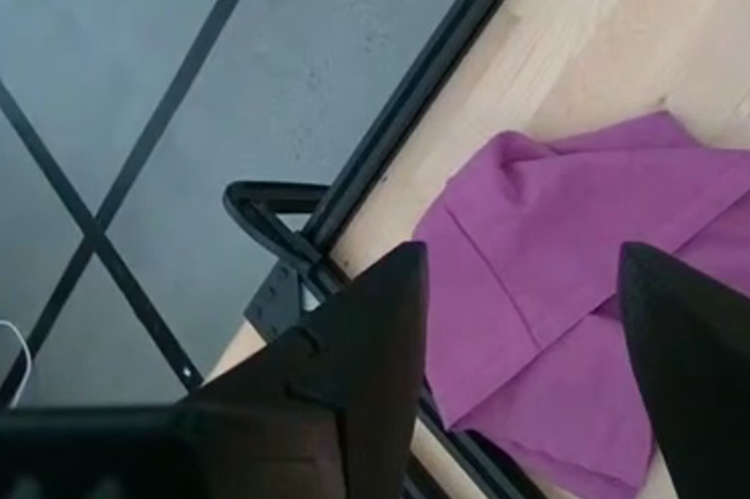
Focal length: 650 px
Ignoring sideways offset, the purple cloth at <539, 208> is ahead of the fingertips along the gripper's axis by 25 centimetres.
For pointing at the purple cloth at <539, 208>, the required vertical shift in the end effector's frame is down.
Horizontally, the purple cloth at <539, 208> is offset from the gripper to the right.
